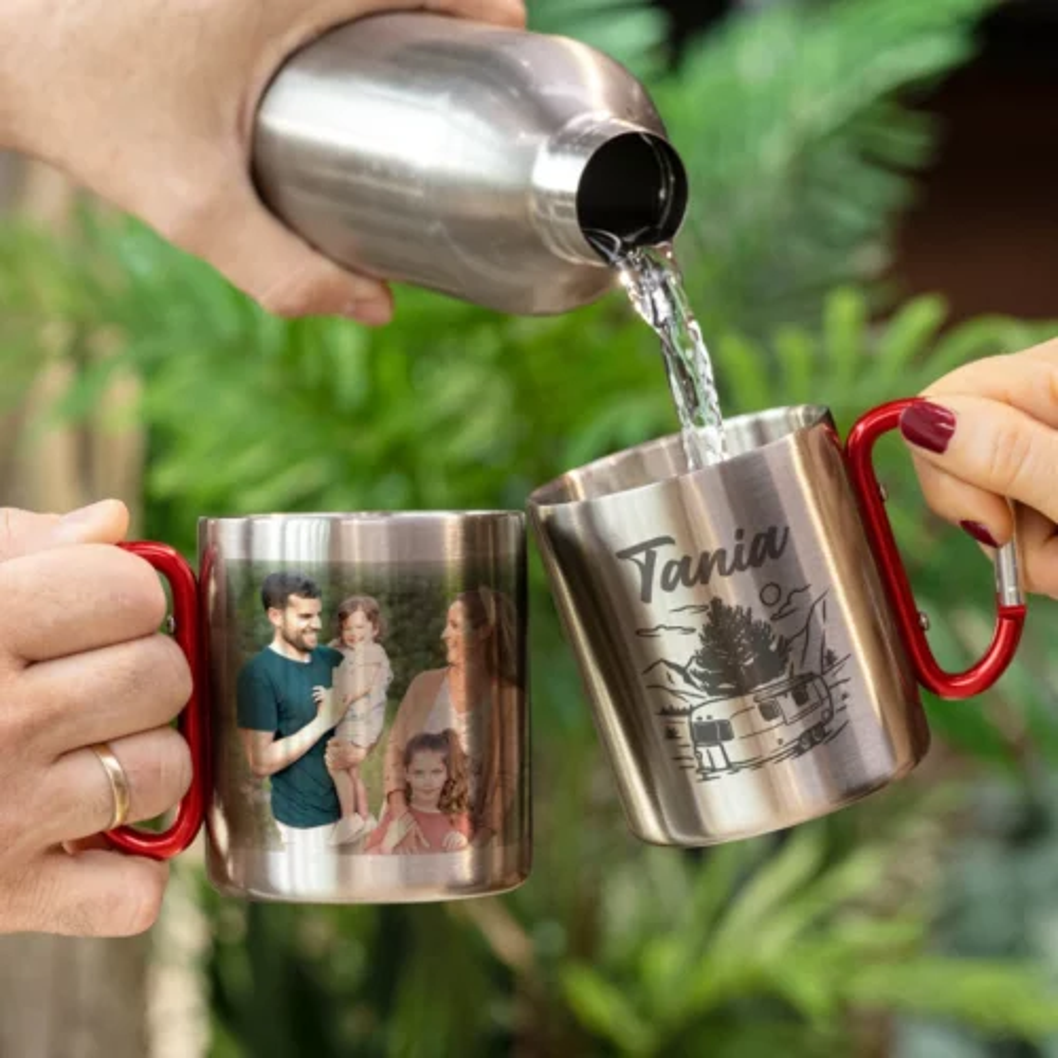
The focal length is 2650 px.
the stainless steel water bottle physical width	2.7 inches
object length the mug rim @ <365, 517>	3.1 inches
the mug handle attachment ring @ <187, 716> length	3.0 inches
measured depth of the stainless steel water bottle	26.3 inches
